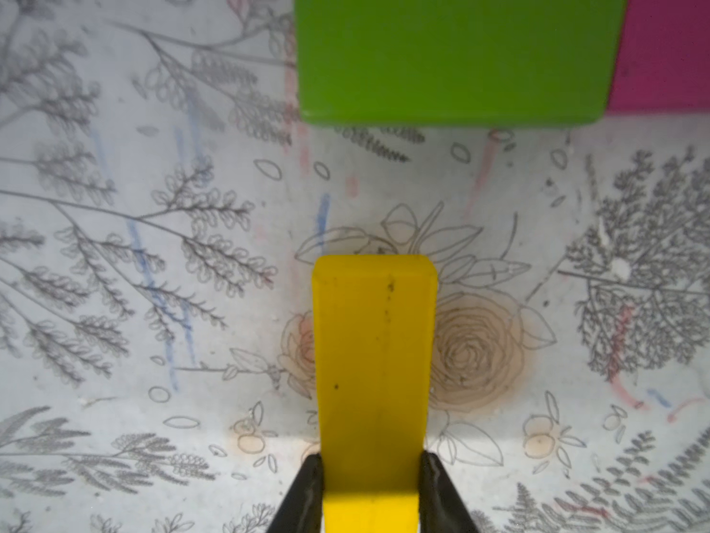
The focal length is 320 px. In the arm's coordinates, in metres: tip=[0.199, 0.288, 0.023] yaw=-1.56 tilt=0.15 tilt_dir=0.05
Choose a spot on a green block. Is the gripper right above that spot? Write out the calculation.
Green block: pixel (415, 63)
Where the gripper would land: (373, 471)
Offset right in the image ≈ 0.007 m
Offset up in the image ≈ 0.096 m
Image right, in the arm's axes = (cos(yaw), sin(yaw)) = (cos(-1.56), sin(-1.56)) = (0.011, -1.000)
Image up, in the arm's axes = (-sin(yaw), cos(yaw)) = (1.000, 0.011)
Move = offset right · image right + offset up · image up = 0.007 · (0.011, -1.000) + 0.096 · (1.000, 0.011) = (0.096, -0.006) m
Goal = tip + move = (0.199, 0.288) + (0.096, -0.006) = (0.295, 0.282) m
Length of the move = √(0.096² + (-0.006)²) = 0.096 m
Lined up (within 0.02 m)? 0.096 ≥ 0.02, so no
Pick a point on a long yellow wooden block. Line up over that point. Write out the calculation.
Long yellow wooden block: pixel (373, 294)
Where the gripper would land: (373, 471)
Offset right in the image ≈ 0.000 m
Offset up in the image ≈ 0.052 m
Image right, in the arm's axes = (cos(yaw), sin(yaw)) = (cos(-1.56), sin(-1.56)) = (0.011, -1.000)
Image up, in the arm's axes = (-sin(yaw), cos(yaw)) = (1.000, 0.011)
Move = offset right · image right + offset up · image up = 0.000 · (0.011, -1.000) + 0.052 · (1.000, 0.011) = (0.052, 0.001) m
Goal = tip + move = (0.199, 0.288) + (0.052, 0.001) = (0.251, 0.289) m
Length of the move = √(0.052² + 0.001²) = 0.052 m
Lined up already (within 0.02 m)? 0.052 ≥ 0.02, so no
